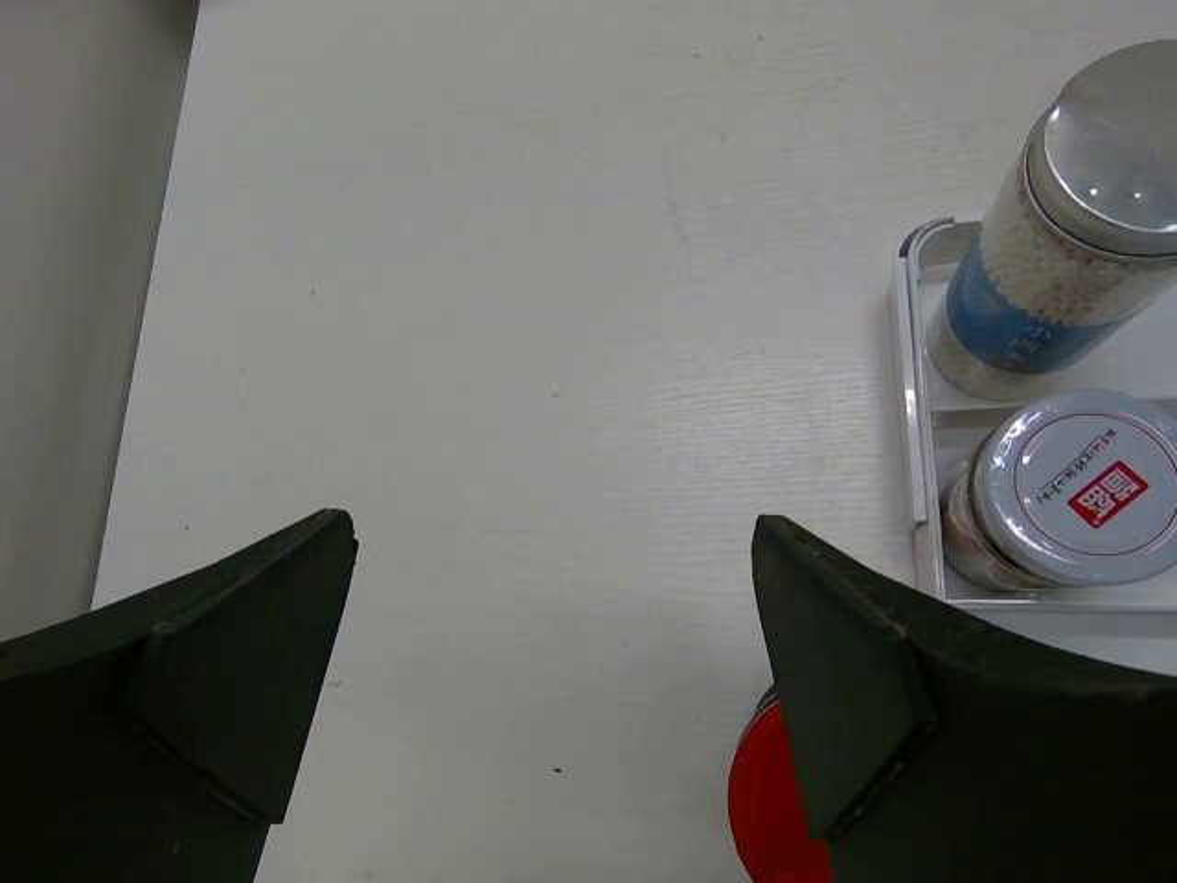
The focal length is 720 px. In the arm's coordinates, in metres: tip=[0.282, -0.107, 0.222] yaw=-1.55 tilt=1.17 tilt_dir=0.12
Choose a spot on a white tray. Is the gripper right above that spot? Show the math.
White tray: at (946, 422)
Going straight down, the gripper lands at: (672, 600)
Offset right in the image ≈ 0.128 m
Offset up in the image ≈ 0.076 m
Image right, in the arm's axes = (cos(yaw), sin(yaw)) = (cos(-1.55), sin(-1.55)) = (0.021, -1.000)
Image up, in the arm's axes = (-sin(yaw), cos(yaw)) = (1.000, 0.021)
Move = offset right · image right + offset up · image up = 0.128 · (0.021, -1.000) + 0.076 · (1.000, 0.021) = (0.079, -0.126) m
Goal = tip + move = (0.282, -0.107) + (0.079, -0.126) = (0.361, -0.233) m
Length of the move = √(0.079² + (-0.126)²) = 0.149 m
Lined up (within 0.02 m)? 0.149 ≥ 0.02, so no
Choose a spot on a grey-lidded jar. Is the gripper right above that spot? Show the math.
Grey-lidded jar: at (1063, 497)
Going straight down, the gripper lands at: (672, 600)
Offset right in the image ≈ 0.133 m
Offset up in the image ≈ 0.021 m
Image right, in the arm's axes = (cos(yaw), sin(yaw)) = (cos(-1.55), sin(-1.55)) = (0.021, -1.000)
Image up, in the arm's axes = (-sin(yaw), cos(yaw)) = (1.000, 0.021)
Move = offset right · image right + offset up · image up = 0.133 · (0.021, -1.000) + 0.021 · (1.000, 0.021) = (0.024, -0.133) m
Goal = tip + move = (0.282, -0.107) + (0.024, -0.133) = (0.306, -0.240) m
Length of the move = √(0.024² + (-0.133)²) = 0.135 m
Lined up (within 0.02 m)? 0.135 ≥ 0.02, so no
